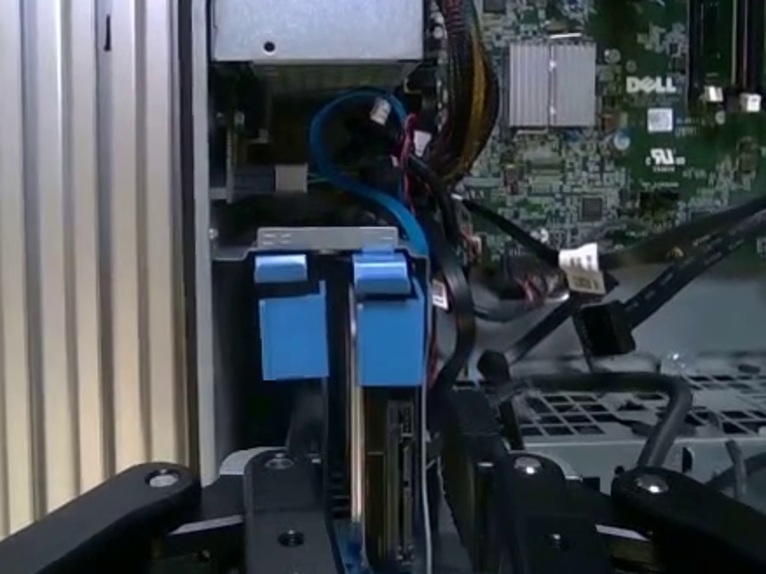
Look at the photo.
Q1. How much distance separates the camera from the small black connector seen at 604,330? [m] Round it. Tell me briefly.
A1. Along the camera's viewing axis, the small black connector seen at 604,330 is 0.18 m out.

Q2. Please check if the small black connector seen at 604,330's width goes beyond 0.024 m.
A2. no

